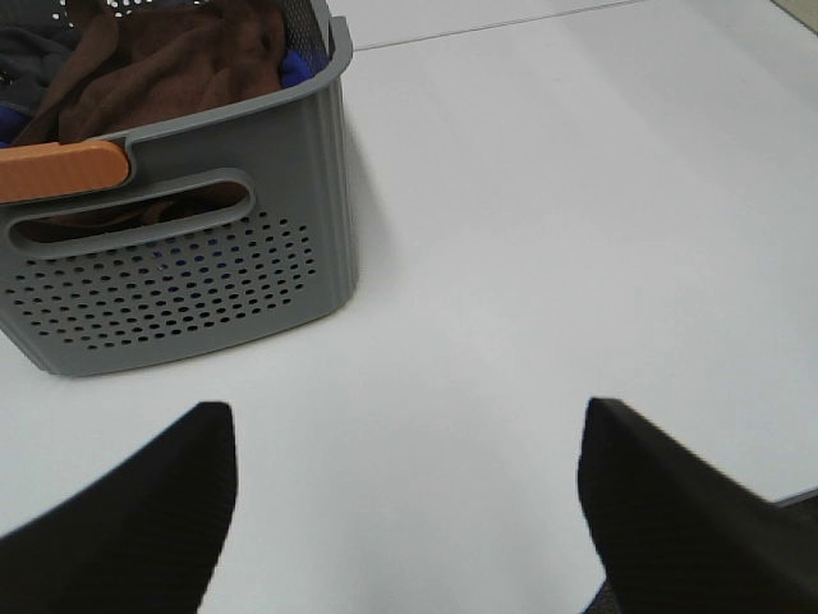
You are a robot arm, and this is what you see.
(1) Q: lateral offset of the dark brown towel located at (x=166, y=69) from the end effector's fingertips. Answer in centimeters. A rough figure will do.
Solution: Should be 18 centimeters to the left.
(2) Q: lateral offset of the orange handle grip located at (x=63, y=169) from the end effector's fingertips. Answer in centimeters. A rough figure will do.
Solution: Should be 16 centimeters to the left.
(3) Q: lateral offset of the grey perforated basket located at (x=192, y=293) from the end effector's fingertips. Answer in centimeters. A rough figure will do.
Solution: Should be 13 centimeters to the left.
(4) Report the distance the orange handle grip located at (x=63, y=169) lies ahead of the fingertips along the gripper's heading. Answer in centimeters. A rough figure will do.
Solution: 19 centimeters forward.
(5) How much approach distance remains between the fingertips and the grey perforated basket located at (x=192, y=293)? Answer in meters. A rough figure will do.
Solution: Roughly 0.26 meters ahead of the tips.
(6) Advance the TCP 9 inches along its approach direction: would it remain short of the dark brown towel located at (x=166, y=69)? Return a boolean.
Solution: True
